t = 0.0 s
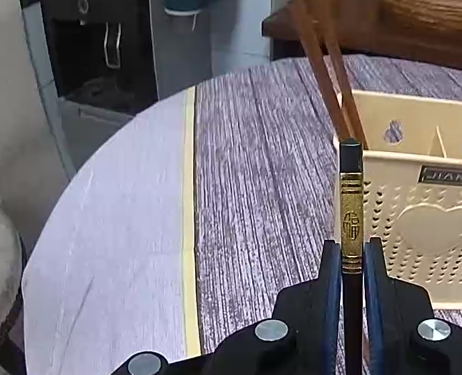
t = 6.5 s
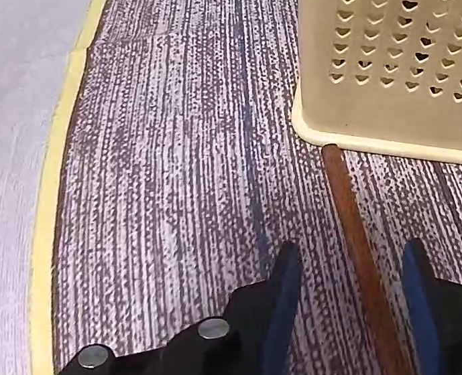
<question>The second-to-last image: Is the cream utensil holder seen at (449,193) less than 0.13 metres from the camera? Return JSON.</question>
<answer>{"estimate": false}</answer>
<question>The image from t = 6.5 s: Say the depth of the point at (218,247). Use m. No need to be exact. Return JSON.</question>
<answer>{"estimate_m": 0.15}</answer>
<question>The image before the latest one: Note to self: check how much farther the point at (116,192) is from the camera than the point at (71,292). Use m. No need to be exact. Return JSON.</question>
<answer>{"estimate_m": 0.10}</answer>
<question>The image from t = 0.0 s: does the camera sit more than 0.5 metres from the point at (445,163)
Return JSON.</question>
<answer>{"estimate": false}</answer>
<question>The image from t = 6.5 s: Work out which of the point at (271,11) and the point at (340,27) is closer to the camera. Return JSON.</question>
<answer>{"estimate": "point at (340,27)"}</answer>
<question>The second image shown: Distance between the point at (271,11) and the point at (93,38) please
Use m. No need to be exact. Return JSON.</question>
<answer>{"estimate_m": 0.10}</answer>
